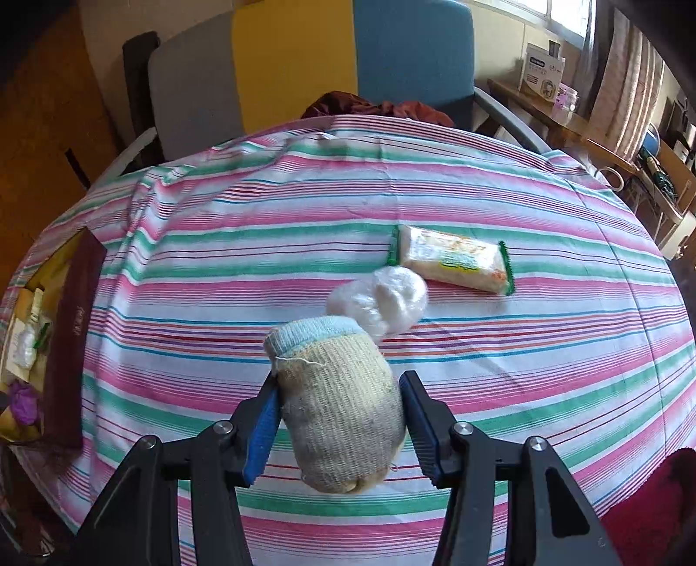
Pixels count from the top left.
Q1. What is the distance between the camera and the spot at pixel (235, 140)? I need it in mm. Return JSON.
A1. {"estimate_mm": 418}

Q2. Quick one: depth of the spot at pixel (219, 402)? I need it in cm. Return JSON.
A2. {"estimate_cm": 16.4}

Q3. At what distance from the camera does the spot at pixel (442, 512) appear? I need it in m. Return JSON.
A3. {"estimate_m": 0.119}

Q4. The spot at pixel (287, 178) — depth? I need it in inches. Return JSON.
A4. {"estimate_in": 11.3}

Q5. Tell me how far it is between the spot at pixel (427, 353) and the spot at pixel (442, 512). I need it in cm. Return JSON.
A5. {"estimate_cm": 11.2}

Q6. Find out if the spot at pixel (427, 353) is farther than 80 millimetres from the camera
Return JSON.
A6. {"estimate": true}

